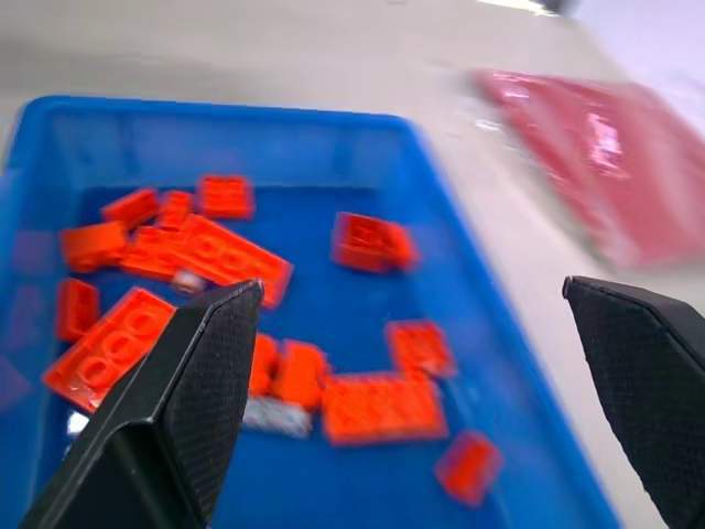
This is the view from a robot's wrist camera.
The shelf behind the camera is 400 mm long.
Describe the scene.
A blue tray holding a scattering of red-orange toy bricks, with a couple of greyish pieces, sits on a pale surface. Two black gripper fingers reach into the view from the bottom and right. A clear bag with something reddish or pink inside lies in the blurry background.
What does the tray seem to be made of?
It seems to be made of plastic.
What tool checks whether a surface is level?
A spirit level
Please tell me the depth of point (116, 150) as seen from the camera. In meters, please. Digits only.
0.250
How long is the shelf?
400 mm
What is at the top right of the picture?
It's a shiny, see-through bag with something reddish or pink inside.
The point at (277, 417) from point (453, 224), distance, in meters? Digits only.
0.139
